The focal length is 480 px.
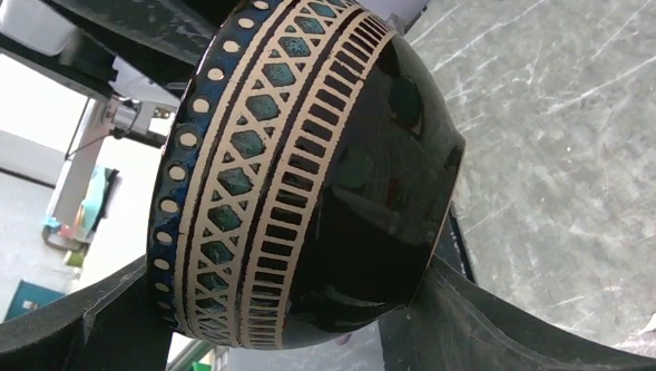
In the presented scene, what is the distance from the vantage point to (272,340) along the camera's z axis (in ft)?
0.394

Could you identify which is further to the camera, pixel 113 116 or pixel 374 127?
pixel 113 116

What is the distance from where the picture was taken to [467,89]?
20.84 inches

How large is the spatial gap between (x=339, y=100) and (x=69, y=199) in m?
0.901

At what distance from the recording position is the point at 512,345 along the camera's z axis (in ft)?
0.241

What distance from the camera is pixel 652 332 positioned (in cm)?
28.9

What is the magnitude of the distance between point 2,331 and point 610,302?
341mm

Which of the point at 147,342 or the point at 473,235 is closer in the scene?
the point at 147,342

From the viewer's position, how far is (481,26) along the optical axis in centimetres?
55.2

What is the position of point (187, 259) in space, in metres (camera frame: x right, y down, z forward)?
(-0.031, 0.016, 0.106)

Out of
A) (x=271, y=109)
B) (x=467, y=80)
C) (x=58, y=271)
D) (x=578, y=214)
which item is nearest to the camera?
(x=271, y=109)

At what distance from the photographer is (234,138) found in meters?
0.101

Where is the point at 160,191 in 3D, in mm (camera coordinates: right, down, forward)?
(-36, 1, 104)

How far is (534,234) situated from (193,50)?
329 millimetres

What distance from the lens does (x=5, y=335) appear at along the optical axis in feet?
0.250

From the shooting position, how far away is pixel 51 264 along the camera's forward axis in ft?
9.059

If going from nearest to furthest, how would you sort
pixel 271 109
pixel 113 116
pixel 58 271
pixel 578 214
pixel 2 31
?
pixel 271 109 < pixel 578 214 < pixel 2 31 < pixel 113 116 < pixel 58 271

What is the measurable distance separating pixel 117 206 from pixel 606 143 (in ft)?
9.227

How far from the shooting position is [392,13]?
0.750 metres

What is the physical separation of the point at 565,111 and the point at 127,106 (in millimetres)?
777

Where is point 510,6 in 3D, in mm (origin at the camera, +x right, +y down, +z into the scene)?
(194, -191, 521)

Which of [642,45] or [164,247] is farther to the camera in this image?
[642,45]

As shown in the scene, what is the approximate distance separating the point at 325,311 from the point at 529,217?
12.80 inches
